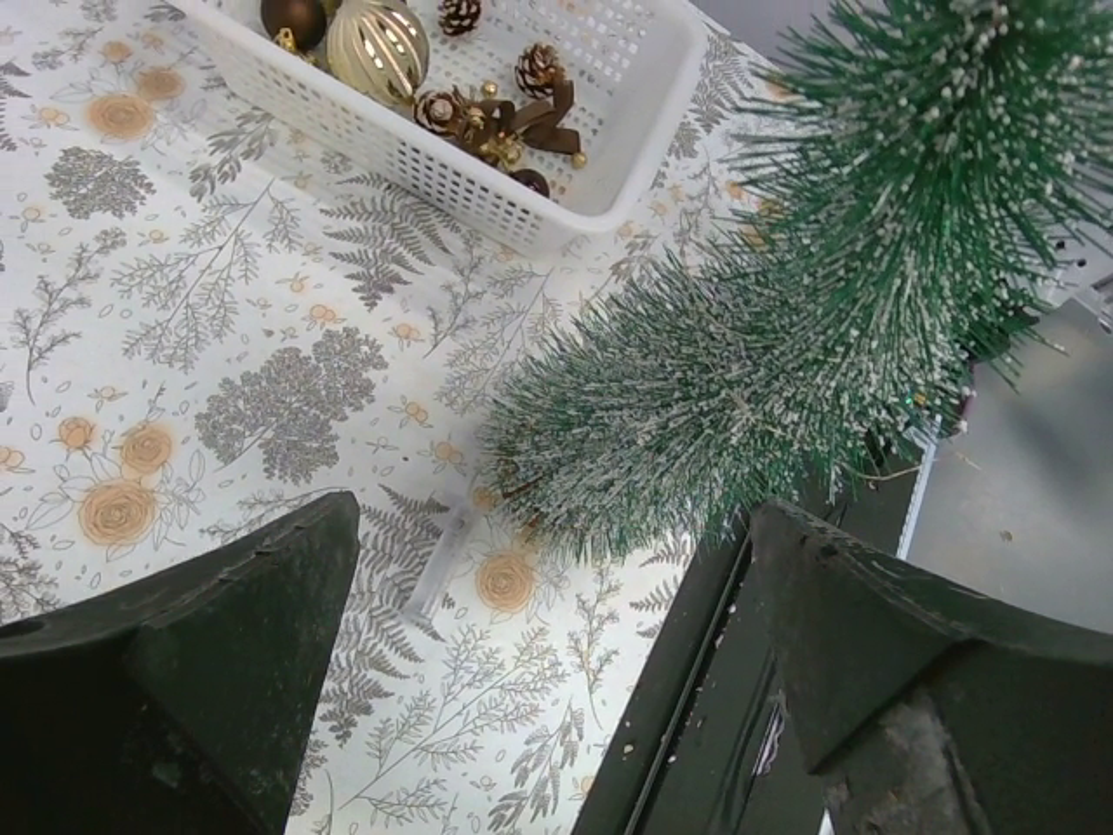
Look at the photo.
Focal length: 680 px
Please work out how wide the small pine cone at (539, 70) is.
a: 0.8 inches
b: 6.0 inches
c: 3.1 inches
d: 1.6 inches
d
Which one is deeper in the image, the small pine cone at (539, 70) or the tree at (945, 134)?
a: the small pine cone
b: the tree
a
